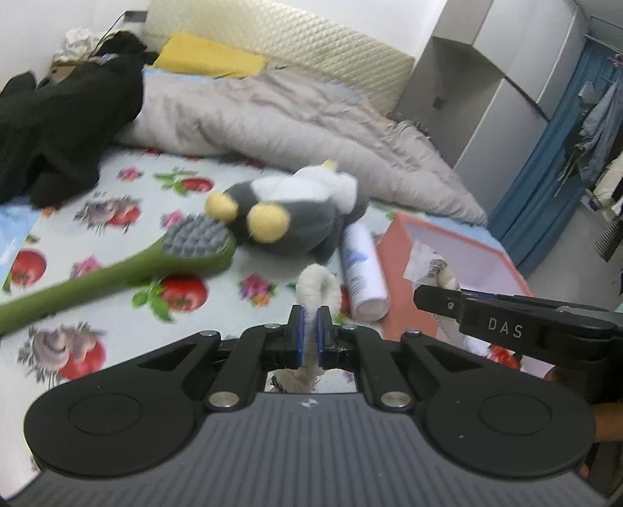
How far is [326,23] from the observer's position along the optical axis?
1.470 m

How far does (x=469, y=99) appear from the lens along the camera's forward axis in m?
1.715

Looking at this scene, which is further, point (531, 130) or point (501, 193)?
point (501, 193)

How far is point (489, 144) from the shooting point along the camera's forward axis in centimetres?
176.1

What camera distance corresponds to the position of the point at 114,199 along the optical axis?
1.407 ft

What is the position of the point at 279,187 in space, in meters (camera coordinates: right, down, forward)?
(-0.048, -0.087, 0.436)

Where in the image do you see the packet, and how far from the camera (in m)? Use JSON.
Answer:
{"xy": [431, 266], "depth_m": 0.201}

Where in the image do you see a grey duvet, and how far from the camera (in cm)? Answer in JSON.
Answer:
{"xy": [280, 116], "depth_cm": 72.1}

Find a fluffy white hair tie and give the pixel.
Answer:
[318, 283]

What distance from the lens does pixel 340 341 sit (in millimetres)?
107

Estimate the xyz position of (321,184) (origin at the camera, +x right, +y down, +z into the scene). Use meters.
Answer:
(0.019, -0.106, 0.507)

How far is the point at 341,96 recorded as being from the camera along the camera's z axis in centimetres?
107.8

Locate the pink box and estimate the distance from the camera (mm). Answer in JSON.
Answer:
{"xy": [398, 249], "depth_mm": 460}

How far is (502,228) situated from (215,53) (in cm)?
260.2

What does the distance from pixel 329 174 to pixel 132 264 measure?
365 millimetres

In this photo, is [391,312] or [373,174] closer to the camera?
[391,312]

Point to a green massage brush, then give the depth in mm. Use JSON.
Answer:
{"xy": [129, 269], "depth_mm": 321}

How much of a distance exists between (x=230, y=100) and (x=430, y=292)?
851mm

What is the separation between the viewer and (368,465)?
4.0cm

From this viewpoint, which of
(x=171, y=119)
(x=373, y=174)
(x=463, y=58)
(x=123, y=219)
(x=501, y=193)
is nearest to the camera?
(x=123, y=219)

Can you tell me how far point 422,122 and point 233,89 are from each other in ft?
5.386

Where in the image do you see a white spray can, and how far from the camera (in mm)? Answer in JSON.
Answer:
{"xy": [362, 273], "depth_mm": 448}

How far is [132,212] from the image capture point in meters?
0.425
